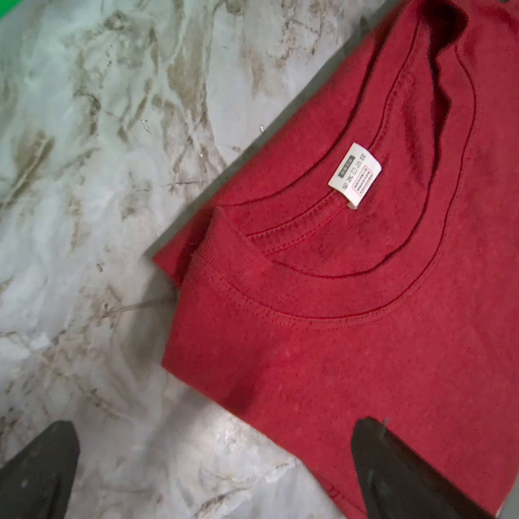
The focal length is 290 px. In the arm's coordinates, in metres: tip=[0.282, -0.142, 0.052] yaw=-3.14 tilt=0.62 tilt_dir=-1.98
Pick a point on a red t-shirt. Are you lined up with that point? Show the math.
Red t-shirt: pixel (391, 292)
Spot straight below the gripper: (194, 392)
Gap right in the image ≈ 0.102 m
Gap up in the image ≈ 0.043 m
Image right, in the arm's axes = (cos(yaw), sin(yaw)) = (cos(-3.14), sin(-3.14)) = (-1.000, -0.002)
Image up, in the arm's axes = (-sin(yaw), cos(yaw)) = (0.002, -1.000)
Move = gap right × image right + gap up × image up = 0.102 × (-1.000, -0.002) + 0.043 × (0.002, -1.000) = (-0.102, -0.043) m
Goal = tip + move = (0.282, -0.142) + (-0.102, -0.043) = (0.180, -0.185) m
Distance to move = √((-0.102)² + (-0.043)²) = 0.111 m
Lined up (within 0.02 m)? 0.111 ≥ 0.02, so no
